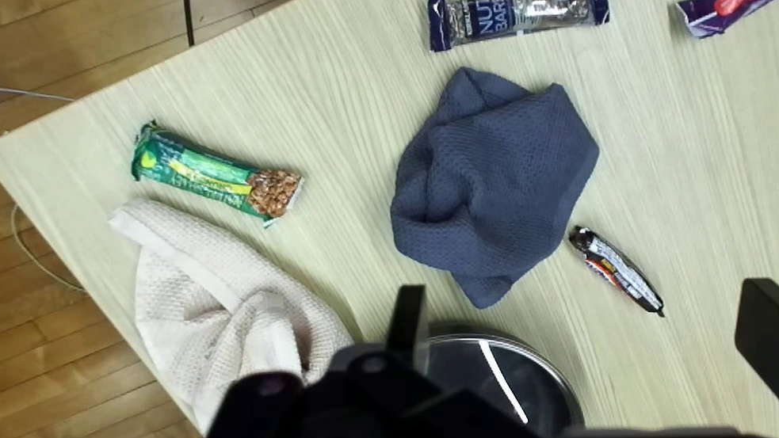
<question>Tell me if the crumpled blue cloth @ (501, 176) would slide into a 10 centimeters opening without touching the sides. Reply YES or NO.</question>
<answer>NO</answer>
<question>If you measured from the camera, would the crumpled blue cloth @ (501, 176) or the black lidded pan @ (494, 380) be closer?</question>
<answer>crumpled blue cloth</answer>
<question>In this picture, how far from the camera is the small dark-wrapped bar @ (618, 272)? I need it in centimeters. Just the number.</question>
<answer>59.9</answer>
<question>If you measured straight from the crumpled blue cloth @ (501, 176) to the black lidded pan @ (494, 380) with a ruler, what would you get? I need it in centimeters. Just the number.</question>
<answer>23.8</answer>
